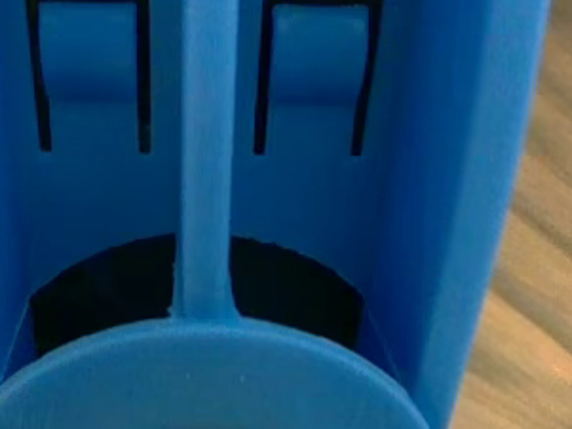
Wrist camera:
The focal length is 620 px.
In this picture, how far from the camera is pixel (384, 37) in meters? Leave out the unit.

0.067

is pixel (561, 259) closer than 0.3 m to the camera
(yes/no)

yes

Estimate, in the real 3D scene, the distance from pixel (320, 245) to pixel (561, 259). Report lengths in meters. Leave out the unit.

0.102

